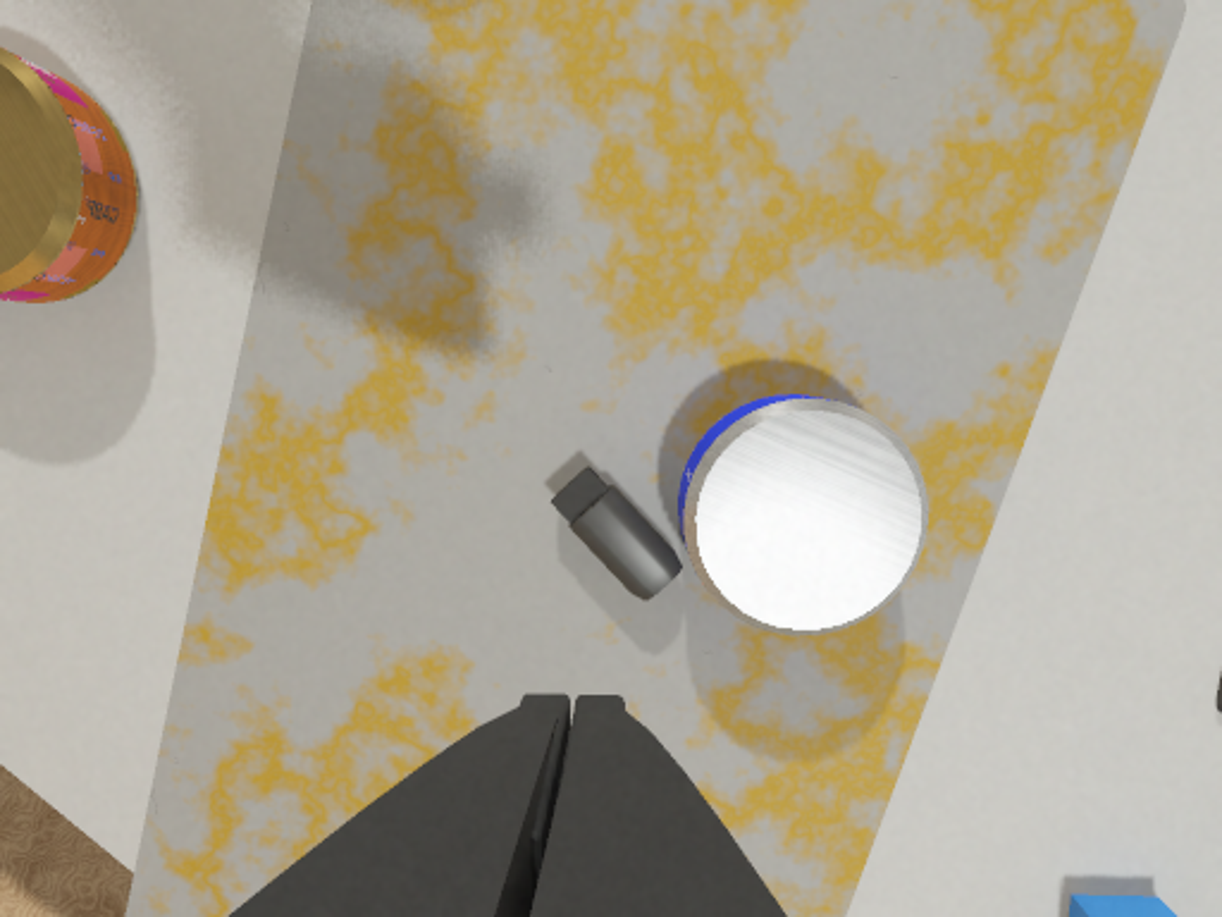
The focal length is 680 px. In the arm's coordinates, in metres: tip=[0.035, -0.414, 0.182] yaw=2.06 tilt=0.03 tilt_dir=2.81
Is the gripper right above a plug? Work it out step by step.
Plug: pixel (616, 533)
Where the gripper would land: (604, 525)
Error right in the image ≈ 0.004 m
Error up in the image ≈ -0.003 m
Image right, in the arm's axes = (cos(yaw), sin(yaw)) = (cos(2.06), sin(2.06)) = (-0.470, 0.883)
Image up, in the arm's axes = (-sin(yaw), cos(yaw)) = (-0.883, -0.470)
Move = error right × image right + error up × image up = 0.004 × (-0.470, 0.883) + (-0.003) × (-0.883, -0.470) = (0.001, 0.005) m
Target = tip + move = (0.035, -0.414) + (0.001, 0.005) = (0.036, -0.409) m
Length of the move = √(0.001² + 0.005²) = 0.005 m
Lined up (within 0.02 m)? 0.005 < 0.02, so yes
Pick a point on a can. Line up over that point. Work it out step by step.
Can: pixel (803, 514)
Where the gripper would land: (604, 525)
Error right in the image ≈ 0.068 m
Error up in the image ≈ 0.009 m
Image right, in the arm's axes = (cos(yaw), sin(yaw)) = (cos(2.06), sin(2.06)) = (-0.470, 0.883)
Image up, in the arm's axes = (-sin(yaw), cos(yaw)) = (-0.883, -0.470)
Move = error right × image right + error up × image up = 0.068 × (-0.470, 0.883) + 0.009 × (-0.883, -0.470) = (-0.040, 0.056) m
Target = tip + move = (0.035, -0.414) + (-0.040, 0.056) = (-0.005, -0.358) m
Length of the move = √((-0.040)² + 0.056²) = 0.069 m
Lined up before the move (within 0.02 m)? 0.069 ≥ 0.02, so no
